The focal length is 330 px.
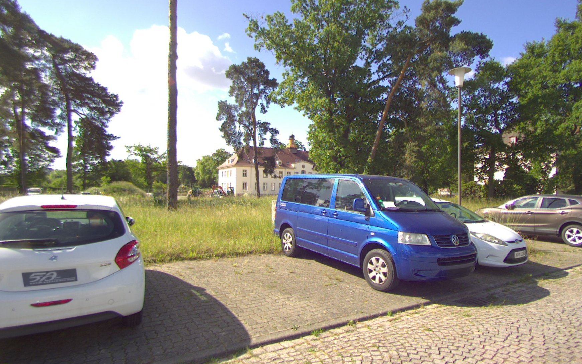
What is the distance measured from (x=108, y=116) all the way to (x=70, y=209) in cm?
4638

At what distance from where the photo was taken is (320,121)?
37.4 meters

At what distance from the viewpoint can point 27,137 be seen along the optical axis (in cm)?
4532

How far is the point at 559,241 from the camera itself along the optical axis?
421 inches

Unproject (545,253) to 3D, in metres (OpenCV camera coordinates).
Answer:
(6.68, 1.82, 8.63)

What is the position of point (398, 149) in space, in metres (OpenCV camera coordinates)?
(11.68, -3.33, 35.81)

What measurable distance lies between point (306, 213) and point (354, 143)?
1476 inches

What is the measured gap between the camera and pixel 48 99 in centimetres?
3659

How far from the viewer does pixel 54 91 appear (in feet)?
138

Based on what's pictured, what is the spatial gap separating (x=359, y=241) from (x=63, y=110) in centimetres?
4217

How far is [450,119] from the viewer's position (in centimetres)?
4717

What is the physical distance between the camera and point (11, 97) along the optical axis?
38.7 m

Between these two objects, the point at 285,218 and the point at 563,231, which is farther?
the point at 563,231

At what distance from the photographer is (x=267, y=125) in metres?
50.7

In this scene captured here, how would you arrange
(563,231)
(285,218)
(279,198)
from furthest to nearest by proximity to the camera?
1. (563,231)
2. (279,198)
3. (285,218)

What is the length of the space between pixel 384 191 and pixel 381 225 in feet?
7.25

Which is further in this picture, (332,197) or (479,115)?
(479,115)

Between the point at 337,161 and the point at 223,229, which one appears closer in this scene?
the point at 223,229

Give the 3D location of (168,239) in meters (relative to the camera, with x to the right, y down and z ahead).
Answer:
(-2.93, 1.33, 7.89)

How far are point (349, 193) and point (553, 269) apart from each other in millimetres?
4683

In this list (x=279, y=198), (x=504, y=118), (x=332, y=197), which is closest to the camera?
(x=332, y=197)

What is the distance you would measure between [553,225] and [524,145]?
33300mm

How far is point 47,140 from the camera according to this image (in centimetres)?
4488
